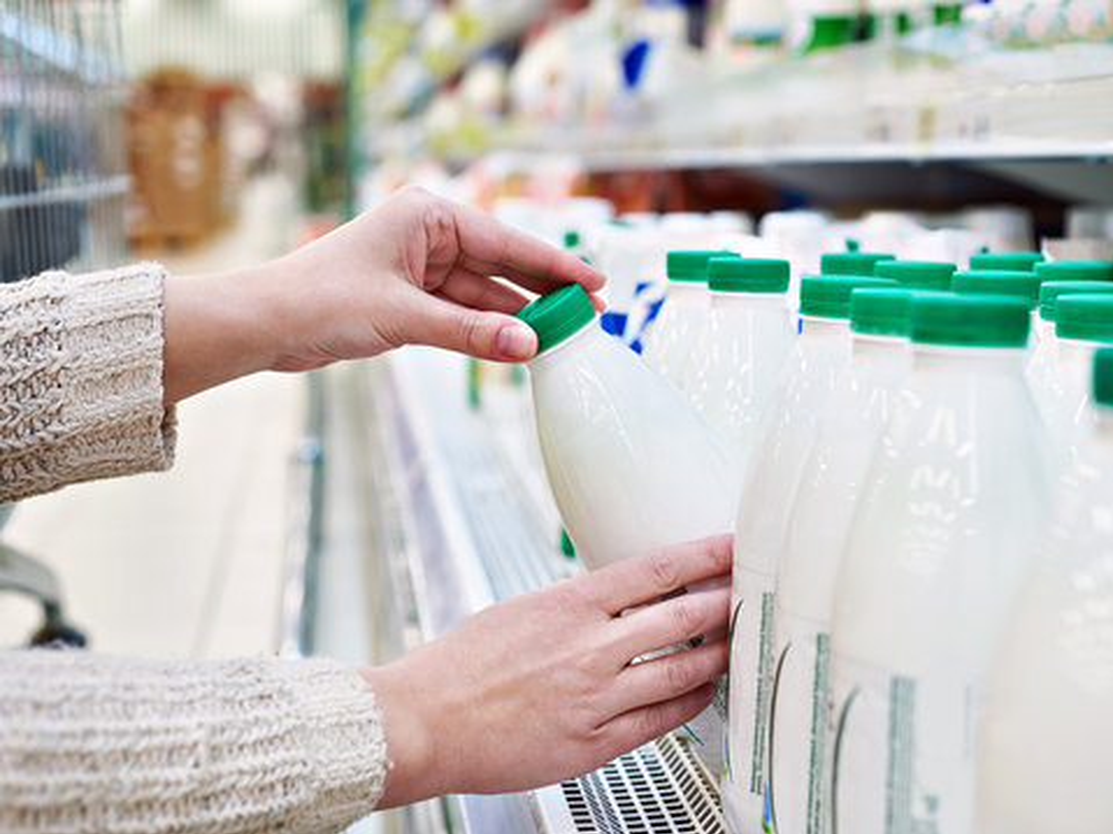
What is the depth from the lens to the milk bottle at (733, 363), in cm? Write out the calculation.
Edge pixels: (778, 259), (741, 470)
Physical span across the line of sight ≈ 16.1 cm
Span in pixels = √((778 - 741)² + (470 - 259)²) = 214 px
Focal length ≈ 1270 px
Distance = focal length · physical span / span in pixels = 1270 · 16.1 / 214 = 95.5 cm
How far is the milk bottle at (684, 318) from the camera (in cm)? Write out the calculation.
Edge pixels: (722, 249), (666, 377)
Physical span across the line of sight ≈ 12.0 cm
Span in pixels = √((722 - 666)² + (377 - 249)²) = 140 px
Distance = focal length · physical span / span in pixels = 1270 · 12.0 / 140 = 108.9 cm
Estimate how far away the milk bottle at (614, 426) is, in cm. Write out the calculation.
Edge pixels: (573, 283), (648, 552)
Physical span across the line of sight ≈ 20.0 cm
Span in pixels = √((648 - 573)² + (552 - 283)²) = 279 px
Distance = focal length · physical span / span in pixels = 1270 · 20.0 / 279 = 91.0 cm
